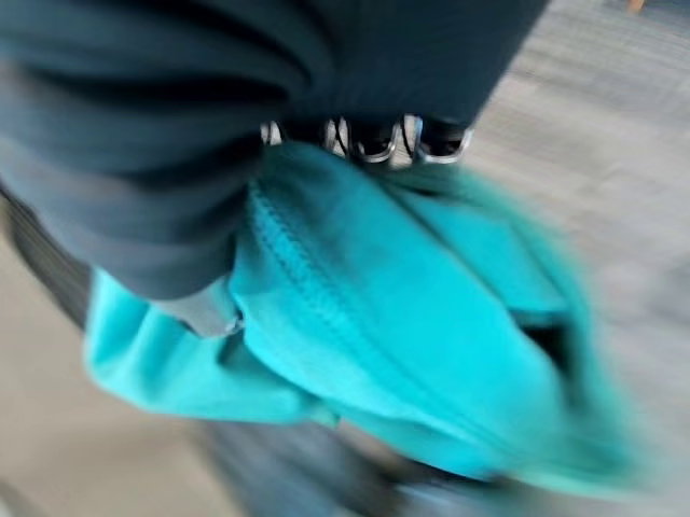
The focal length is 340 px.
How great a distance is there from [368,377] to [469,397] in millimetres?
31

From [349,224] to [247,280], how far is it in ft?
0.11

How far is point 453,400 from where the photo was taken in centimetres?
10.1

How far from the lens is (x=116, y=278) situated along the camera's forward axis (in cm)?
7.4

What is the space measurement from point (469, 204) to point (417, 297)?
0.04 meters

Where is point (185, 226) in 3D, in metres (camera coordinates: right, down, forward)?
(-0.027, -0.009, 0.064)

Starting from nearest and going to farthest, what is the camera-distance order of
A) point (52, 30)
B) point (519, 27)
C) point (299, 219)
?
point (52, 30)
point (519, 27)
point (299, 219)

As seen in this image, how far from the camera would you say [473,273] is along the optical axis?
0.360ft

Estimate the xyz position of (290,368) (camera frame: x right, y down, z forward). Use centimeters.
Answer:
(-1.2, 2.9, 10.7)

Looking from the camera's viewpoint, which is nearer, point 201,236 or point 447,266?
point 201,236

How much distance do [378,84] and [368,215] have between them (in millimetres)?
38

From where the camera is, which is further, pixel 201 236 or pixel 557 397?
pixel 557 397

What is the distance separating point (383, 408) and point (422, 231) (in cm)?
5.5

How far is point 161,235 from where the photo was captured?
6.4 cm

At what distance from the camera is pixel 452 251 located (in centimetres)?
10.9

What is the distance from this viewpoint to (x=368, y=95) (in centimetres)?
6.9

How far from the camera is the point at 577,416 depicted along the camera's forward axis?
12.0 cm

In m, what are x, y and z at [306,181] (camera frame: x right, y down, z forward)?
(-0.006, -0.027, 0.098)

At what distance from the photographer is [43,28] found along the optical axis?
3.6cm

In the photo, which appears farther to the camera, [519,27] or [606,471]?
[606,471]

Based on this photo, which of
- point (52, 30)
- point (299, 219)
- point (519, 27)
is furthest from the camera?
point (299, 219)

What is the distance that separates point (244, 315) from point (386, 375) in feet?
0.15

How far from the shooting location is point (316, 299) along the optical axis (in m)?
0.09
